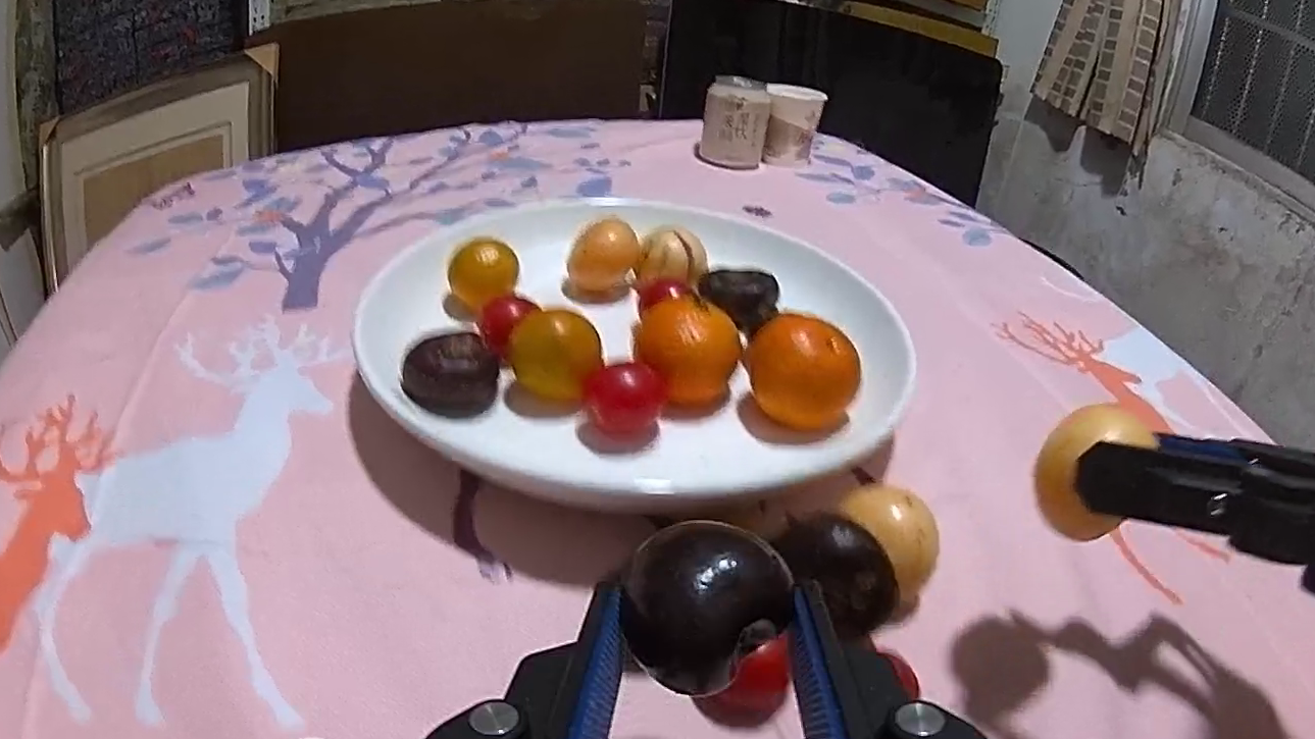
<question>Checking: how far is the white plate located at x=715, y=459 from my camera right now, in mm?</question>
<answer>243</answer>
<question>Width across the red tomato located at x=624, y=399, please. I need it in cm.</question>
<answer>3.1</answer>
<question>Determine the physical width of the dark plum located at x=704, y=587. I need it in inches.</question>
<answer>1.3</answer>
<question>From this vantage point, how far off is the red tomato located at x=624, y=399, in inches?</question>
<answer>9.0</answer>
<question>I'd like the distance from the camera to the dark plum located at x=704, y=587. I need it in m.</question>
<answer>0.106</answer>
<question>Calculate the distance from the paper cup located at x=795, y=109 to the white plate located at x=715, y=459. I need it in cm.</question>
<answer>49.7</answer>
